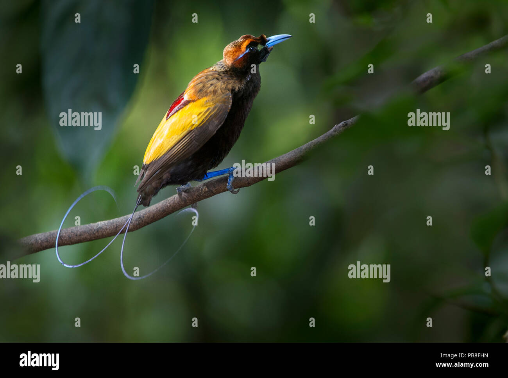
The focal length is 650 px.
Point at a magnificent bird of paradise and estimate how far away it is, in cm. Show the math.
Location: (200, 125)
Opposite edges: (80, 265), (281, 34)
Size in pixels = √((281 - 80)² + (265 - 34)²) = 306 px
Real size ≈ 26.5 cm
Depth = focal length × real size / size in pixels = 650 × 26.5 / 306 = 56.3 cm
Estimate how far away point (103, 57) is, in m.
0.543
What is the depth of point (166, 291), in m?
0.716
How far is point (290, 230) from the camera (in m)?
0.657
